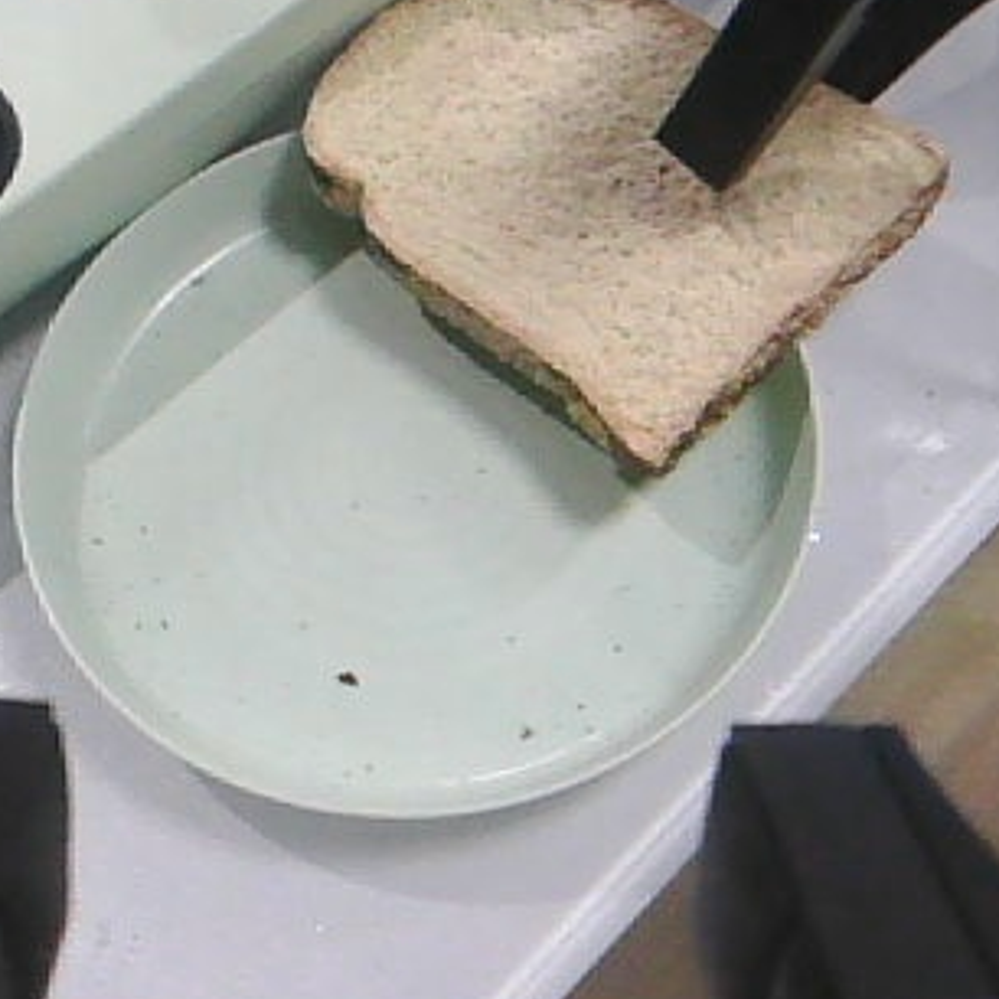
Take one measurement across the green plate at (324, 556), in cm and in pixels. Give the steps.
Physical size ≈ 17.5 cm
Edge pixels: (37, 364), (733, 665)
Size in pixels = √((733 - 37)² + (665 - 364)²) = 758 px
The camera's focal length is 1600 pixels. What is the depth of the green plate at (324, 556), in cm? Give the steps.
Depth = focal length · physical size / size in pixels = 1600 · 17.5 / 758 = 36.9 cm
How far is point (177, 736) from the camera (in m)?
0.341
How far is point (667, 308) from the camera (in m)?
0.363
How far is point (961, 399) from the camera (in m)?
0.387
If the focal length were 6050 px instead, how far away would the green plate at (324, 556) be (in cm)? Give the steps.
Depth = focal length · physical size / size in pixels = 6050 · 17.5 / 758 = 139.7 cm
